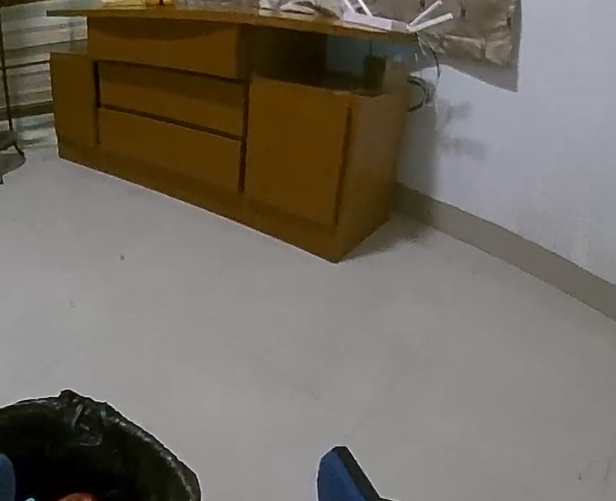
Prompt: Is the spot at [354, 431] at less than 1700 millimetres from the camera?
Response: yep

Prompt: how far is the spot at [409, 193] from the spot at [173, 0] in real life
Tell me briefly.
Response: 1098 millimetres

Prompt: Estimate how far from the lens the spot at [158, 331] is. Answer in a sentence.
Response: It's roughly 1166 millimetres from the lens.

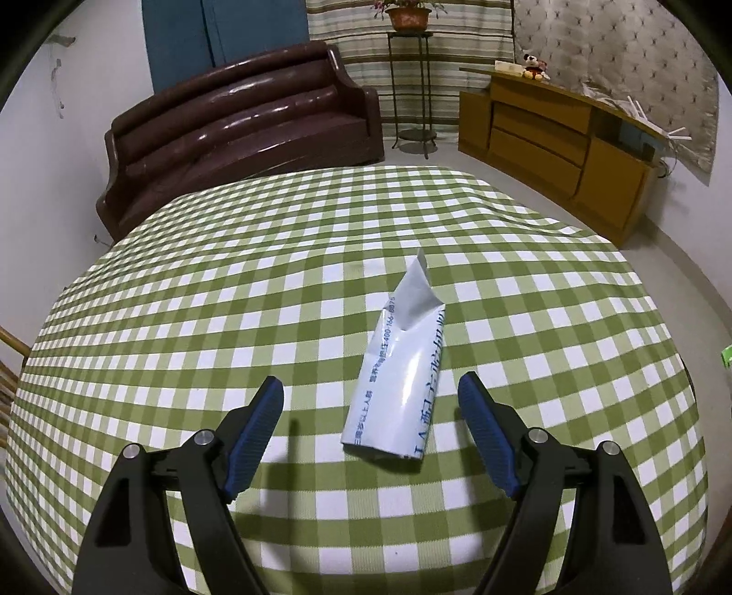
Prompt: Is the spot at [193, 254] at less than 550 millimetres from the camera?
Response: yep

Prompt: how far is the spot at [312, 109] from the spot at [538, 189] in real life
Tell me briefly.
Response: 1606 millimetres

Prompt: Estimate how far from the lens the spot at [307, 110] is. Answer in a sentence.
Response: It's roughly 1606 millimetres from the lens.

